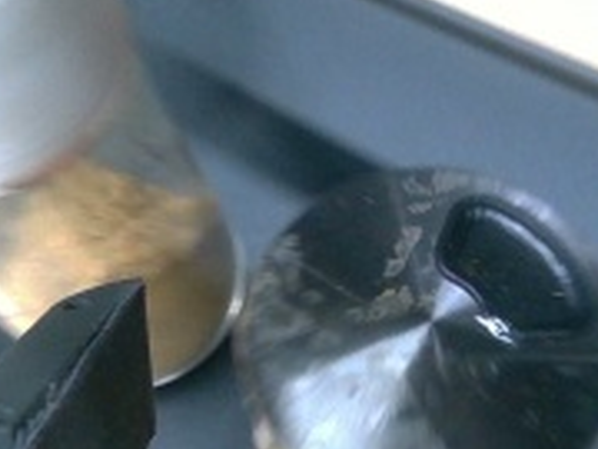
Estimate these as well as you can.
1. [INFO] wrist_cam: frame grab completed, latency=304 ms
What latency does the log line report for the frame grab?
304 ms
2. How much distance separates the camera from the dark shiny lid at pixel [433, 354]? Reply in plain English.
The range from the camera to the dark shiny lid at pixel [433, 354] is 139mm.
3. Between the point at [217, 48] and the point at [583, 197], which is at greater depth? Reply in plain English.
Comparing the point at [583, 197] and the point at [217, 48], the more distant object is the point at [217, 48].
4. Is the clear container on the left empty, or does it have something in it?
It has something in it
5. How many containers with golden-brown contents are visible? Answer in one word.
One
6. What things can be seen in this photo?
A clear jar with golden-brown contents and a pale lid, a round dark shiny lid, and a black gripper finger are on or above a grey surface.
